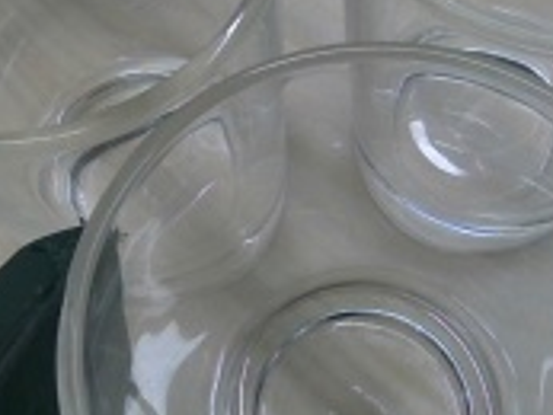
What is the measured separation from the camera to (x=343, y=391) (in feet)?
0.511

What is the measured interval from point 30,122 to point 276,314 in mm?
88

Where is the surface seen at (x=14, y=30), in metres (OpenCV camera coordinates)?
(-0.077, -0.052, 0.208)

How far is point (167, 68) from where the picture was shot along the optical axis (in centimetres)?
19.7

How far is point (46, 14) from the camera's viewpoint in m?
0.209

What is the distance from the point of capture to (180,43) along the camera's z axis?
0.201m

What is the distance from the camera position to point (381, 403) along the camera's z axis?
0.505 feet

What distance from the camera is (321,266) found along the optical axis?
0.169m

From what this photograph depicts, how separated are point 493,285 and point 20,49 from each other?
0.147 metres

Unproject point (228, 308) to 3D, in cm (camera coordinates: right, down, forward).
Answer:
(-1.1, 2.4, 16.2)

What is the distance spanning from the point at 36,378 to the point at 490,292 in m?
0.111

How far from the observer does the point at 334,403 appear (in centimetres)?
15.5

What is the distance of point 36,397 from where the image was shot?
0.070m

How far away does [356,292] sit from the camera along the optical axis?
16.6cm

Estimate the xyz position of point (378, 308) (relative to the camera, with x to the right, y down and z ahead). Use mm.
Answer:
(24, 24, 163)
